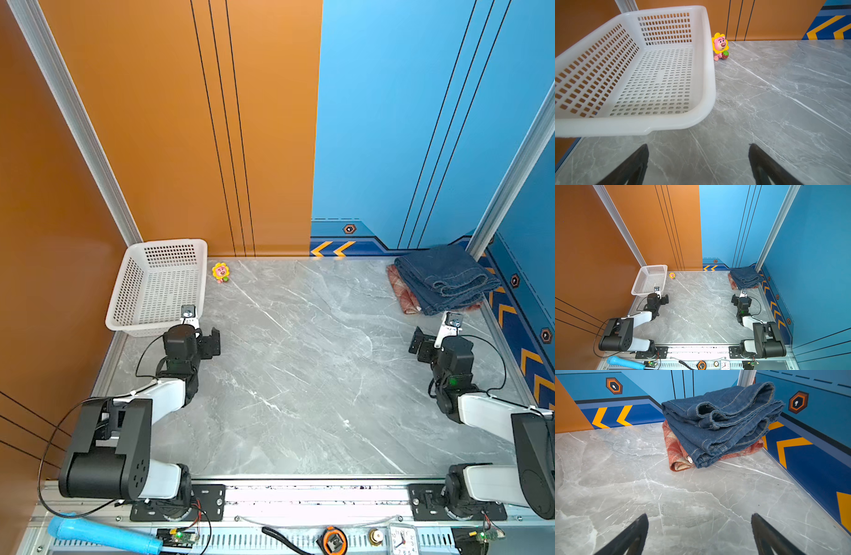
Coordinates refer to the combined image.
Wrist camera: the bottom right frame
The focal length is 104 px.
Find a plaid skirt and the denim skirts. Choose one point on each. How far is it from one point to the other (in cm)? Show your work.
Plaid skirt: pixel (676, 455), depth ≈ 23.4 cm
Denim skirts: pixel (716, 423), depth ≈ 17.9 cm
Gap in the image plane ≈ 9.4 cm
Depth gap = 23.4 - 17.9 = 5.5 cm
Distance = √(gap in the image plane² + depth gap²) = √(9.4² + 5.5²) = 10.9 cm
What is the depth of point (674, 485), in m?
0.217
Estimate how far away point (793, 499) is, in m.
0.198
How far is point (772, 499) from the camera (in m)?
0.197
